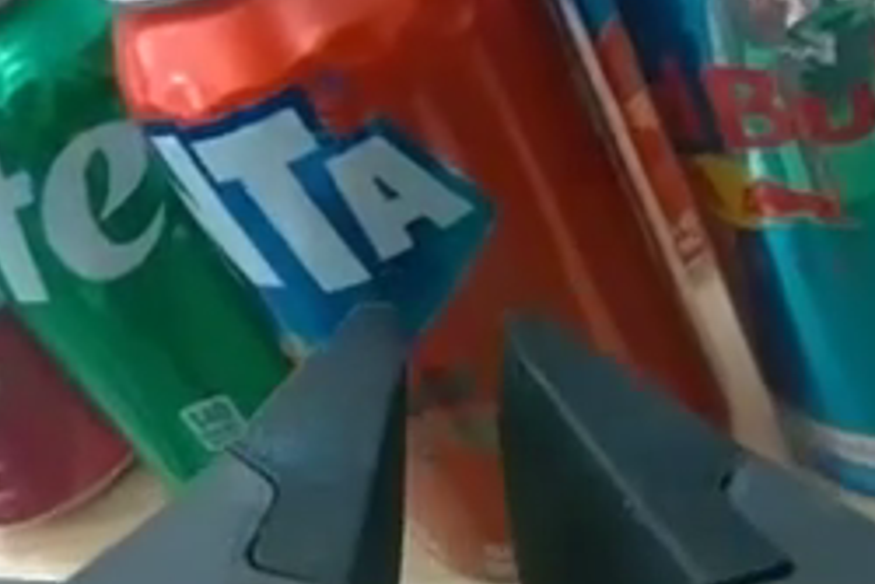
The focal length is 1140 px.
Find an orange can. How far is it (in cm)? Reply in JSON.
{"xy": [372, 117], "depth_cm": 14.2}
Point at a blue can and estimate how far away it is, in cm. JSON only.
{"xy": [862, 43], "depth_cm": 13.3}
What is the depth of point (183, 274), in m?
0.201
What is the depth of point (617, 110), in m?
0.171
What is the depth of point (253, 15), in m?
0.142
